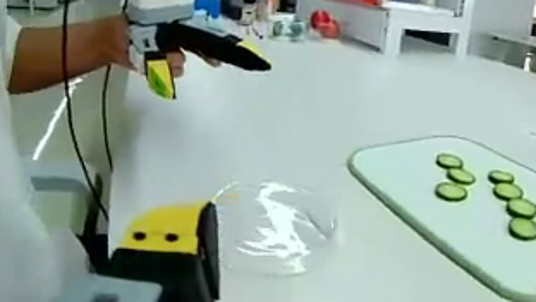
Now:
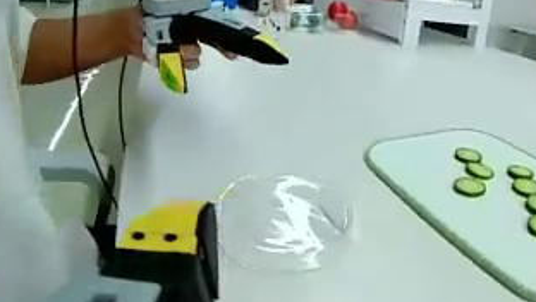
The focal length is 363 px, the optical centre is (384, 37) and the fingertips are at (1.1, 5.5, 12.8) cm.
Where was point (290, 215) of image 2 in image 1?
[274, 221]
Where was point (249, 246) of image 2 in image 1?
[234, 249]
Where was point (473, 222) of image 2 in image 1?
[455, 226]
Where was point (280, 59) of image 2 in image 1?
[263, 65]
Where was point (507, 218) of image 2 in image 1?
[489, 222]
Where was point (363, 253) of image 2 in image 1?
[347, 256]
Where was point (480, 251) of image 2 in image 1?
[463, 254]
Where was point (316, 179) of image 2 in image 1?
[299, 185]
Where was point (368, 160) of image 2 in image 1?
[351, 167]
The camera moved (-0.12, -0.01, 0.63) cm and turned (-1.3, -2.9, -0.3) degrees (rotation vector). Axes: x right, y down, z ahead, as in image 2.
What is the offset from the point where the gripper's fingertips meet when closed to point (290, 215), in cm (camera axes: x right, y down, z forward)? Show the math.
In image 1: (274, 221)
Lens distortion: too large to triangulate
Estimated depth ≈ 26.2 cm
Right of the camera ≈ -7.6 cm
Down from the camera ≈ 14.4 cm
From the fingertips = (right, down, depth) - fingertips = (-7.6, 14.4, 26.2) - (1.1, 5.5, 12.8) = (-8.7, 8.9, 13.4) cm
Between the fingers? no
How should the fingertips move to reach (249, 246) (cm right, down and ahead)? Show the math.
In image 1: (234, 249)
Lens distortion: too large to triangulate
Estimated depth ≈ 21.5 cm
Right of the camera ≈ -9.7 cm
Down from the camera ≈ 15.0 cm
From the fingertips = (right, down, depth) - fingertips = (-9.7, 15.0, 21.5) - (1.1, 5.5, 12.8) = (-10.8, 9.5, 8.7) cm
Between the fingers? no
